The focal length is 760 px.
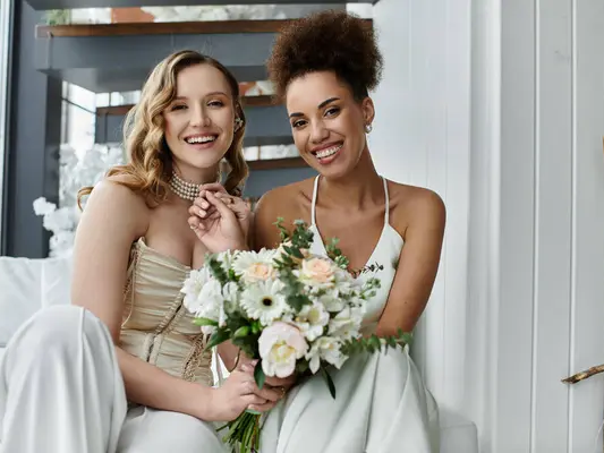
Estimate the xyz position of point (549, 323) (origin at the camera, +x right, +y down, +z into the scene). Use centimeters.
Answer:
(82, 32, 255)

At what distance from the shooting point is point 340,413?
5.67 feet

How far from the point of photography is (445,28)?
9.02 feet

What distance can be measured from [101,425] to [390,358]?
0.64 m

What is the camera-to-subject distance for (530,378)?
2537 mm

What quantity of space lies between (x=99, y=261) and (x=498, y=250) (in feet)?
4.13

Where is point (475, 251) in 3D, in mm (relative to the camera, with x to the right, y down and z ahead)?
(580, 85, 2560)

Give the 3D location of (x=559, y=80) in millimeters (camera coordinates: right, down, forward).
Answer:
(852, -482, 2536)

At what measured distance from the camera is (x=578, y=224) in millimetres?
2558

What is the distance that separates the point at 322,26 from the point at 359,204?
55 centimetres

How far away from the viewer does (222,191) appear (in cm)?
218

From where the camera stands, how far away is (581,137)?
8.38 ft

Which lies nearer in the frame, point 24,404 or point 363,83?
point 24,404

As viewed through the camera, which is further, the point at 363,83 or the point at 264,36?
the point at 264,36

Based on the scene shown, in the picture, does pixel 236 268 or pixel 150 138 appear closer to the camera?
pixel 236 268

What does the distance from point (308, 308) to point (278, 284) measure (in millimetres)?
78

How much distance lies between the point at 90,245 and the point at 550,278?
1.49 m

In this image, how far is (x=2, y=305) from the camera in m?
3.73

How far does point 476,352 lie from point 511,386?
156 mm

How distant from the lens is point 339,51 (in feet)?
7.29

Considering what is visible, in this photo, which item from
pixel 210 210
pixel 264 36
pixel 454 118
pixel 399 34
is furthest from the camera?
pixel 264 36

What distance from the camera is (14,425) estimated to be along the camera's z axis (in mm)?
1502

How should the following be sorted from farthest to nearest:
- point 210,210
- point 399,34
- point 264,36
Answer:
1. point 264,36
2. point 399,34
3. point 210,210
